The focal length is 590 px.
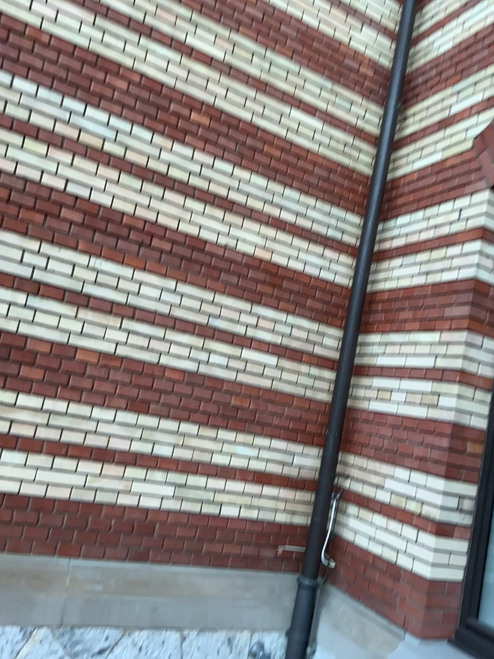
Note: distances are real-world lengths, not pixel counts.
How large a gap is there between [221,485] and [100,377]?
963mm

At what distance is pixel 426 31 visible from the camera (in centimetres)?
396

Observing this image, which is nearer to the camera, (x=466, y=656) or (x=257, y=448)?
(x=466, y=656)

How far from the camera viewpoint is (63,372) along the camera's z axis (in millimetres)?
3110

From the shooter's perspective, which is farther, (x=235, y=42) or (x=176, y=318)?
(x=235, y=42)

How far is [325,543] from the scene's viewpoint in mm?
3617

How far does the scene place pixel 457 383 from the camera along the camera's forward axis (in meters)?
3.19

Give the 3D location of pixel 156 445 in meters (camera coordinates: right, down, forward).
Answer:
(-0.50, 0.65, 3.32)

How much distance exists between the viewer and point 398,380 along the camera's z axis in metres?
3.48

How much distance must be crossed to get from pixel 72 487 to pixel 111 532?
1.09 feet

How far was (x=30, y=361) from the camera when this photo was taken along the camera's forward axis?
9.97 feet

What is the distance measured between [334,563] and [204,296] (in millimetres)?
1765

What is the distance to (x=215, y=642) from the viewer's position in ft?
11.0

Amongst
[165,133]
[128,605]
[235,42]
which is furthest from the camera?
[235,42]

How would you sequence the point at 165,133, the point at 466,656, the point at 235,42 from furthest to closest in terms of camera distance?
the point at 235,42
the point at 165,133
the point at 466,656

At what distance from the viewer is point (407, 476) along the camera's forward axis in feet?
10.6

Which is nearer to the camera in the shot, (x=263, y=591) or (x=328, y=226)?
(x=263, y=591)

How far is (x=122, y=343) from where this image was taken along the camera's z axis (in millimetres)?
3258

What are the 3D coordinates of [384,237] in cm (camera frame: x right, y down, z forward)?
(91, -61, 392)

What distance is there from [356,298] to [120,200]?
63.1 inches

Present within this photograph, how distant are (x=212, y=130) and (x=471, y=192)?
60.7 inches

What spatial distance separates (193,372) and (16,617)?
150 cm

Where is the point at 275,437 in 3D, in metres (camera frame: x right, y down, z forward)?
(0.17, 0.66, 3.67)
